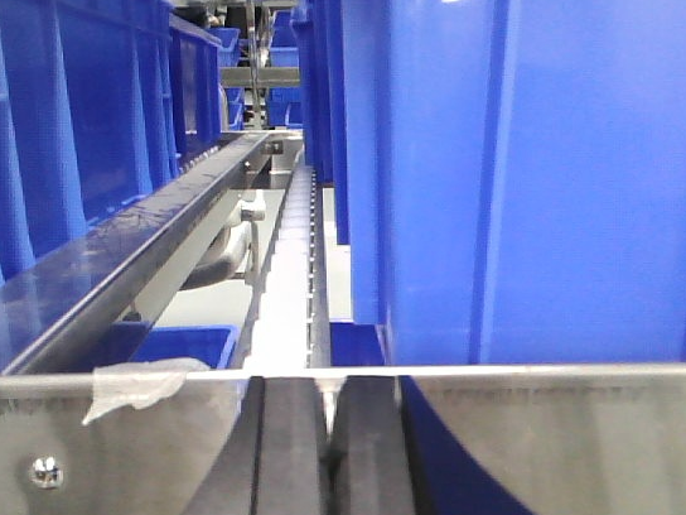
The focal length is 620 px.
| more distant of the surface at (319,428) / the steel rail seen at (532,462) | steel rail seen at (532,462) |
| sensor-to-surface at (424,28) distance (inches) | 7 |
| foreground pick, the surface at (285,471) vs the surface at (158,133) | surface at (285,471) |
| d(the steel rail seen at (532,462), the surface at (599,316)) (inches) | 2 |
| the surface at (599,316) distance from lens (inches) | 8 |
